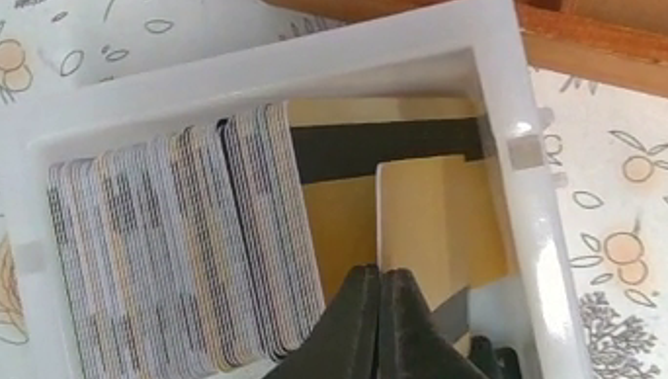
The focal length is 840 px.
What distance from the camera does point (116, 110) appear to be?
188 mm

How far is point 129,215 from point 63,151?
0.070 feet

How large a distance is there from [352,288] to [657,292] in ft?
0.490

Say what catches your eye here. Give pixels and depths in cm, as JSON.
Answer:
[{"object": "white box", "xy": [26, 211], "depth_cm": 19.2}, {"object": "tan credit card", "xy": [442, 223], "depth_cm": 18.5}]

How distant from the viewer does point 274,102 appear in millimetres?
184

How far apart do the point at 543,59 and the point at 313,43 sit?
82 millimetres

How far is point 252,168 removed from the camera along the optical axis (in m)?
0.184

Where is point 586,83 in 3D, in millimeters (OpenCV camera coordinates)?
(76, -32, 248)

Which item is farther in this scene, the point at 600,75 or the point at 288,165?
the point at 600,75

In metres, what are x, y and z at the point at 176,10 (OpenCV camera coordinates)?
(-0.049, -0.056, 0.268)

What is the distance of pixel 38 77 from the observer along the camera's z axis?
27.5 cm

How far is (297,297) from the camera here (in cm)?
18.3

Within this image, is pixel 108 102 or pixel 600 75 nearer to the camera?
pixel 108 102

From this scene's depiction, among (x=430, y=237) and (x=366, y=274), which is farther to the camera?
(x=430, y=237)

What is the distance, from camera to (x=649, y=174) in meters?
0.245

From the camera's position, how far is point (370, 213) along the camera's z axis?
184mm

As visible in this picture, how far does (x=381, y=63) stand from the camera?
0.178 m
